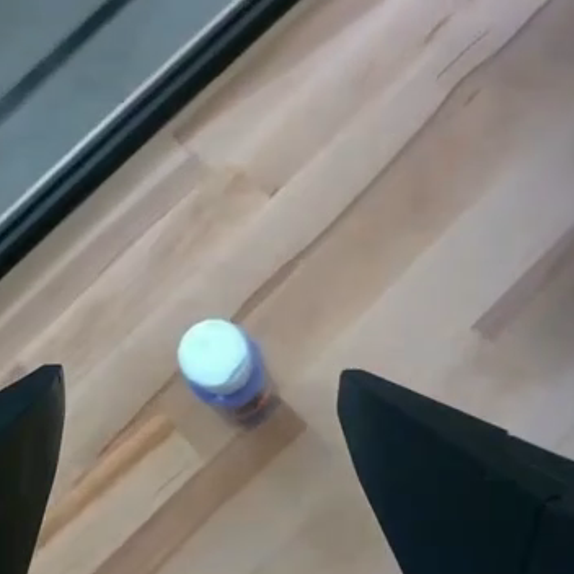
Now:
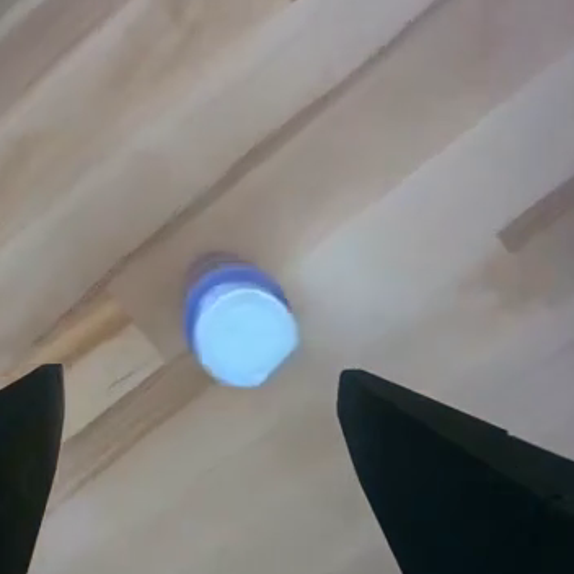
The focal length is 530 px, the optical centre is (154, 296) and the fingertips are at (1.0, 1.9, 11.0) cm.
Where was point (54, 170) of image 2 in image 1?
[118, 322]
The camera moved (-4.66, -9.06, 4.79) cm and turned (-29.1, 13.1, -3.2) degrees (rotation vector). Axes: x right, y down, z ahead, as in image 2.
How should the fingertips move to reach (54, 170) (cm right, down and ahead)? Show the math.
Same point in image 1: (118, 322)
Lens distortion: small
With the camera's turn undone = (118, 322) rotated by (29.1, -13.1, 3.2) degrees = (-16, 21)
Shift in y = 21 - 170 = -149 px
Pixels from centre = 21 - 296 = -275 px
Depth = (focal length * move down - pixels from centre * move ahead) / shift = (530 * (-9.06) - (-275) * 4.79) / (-149) = (-4801.8 - (-1317.25)) / (-149) = -3484.55 / (-149) = 23.4 cm
Right of the camera = (x - centre x) * depth / focal length = (54 - 154) * 23.4 / 530 = -4.4 cm
Down from the camera = (y - centre y) * depth / focal length = (170 - 296) * 23.4 / 530 = -5.6 cm
From the fingertips = (right, down, depth) - fingertips = (-4.4, -5.6, 23.4) - (1.0, 1.9, 11.0) = (-5.4, -7.5, 12.4) cm
Would the fingertips close on that exact spot? no
